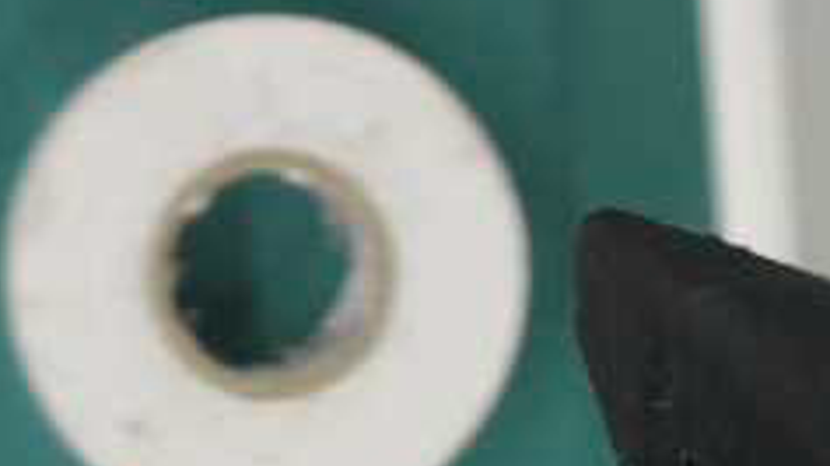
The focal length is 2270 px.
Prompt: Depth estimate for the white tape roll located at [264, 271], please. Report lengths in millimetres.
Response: 341 millimetres.

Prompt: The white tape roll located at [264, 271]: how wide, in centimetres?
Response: 7.5 centimetres.

